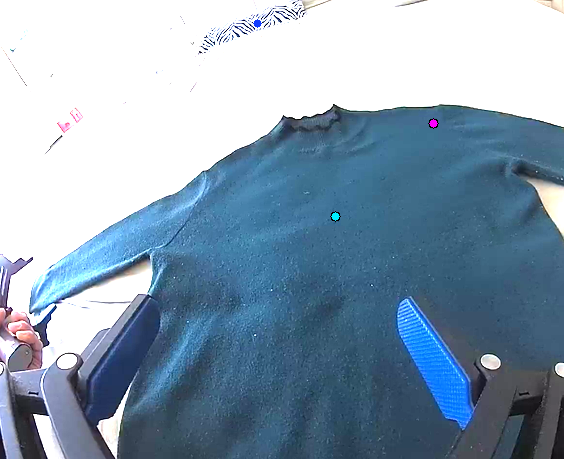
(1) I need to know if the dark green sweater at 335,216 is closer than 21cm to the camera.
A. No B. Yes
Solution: A
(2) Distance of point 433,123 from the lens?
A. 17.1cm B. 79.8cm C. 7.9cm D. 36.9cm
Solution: D
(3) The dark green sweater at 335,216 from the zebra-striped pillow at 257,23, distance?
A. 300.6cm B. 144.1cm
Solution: B
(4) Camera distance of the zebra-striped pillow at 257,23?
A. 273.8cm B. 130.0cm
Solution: B
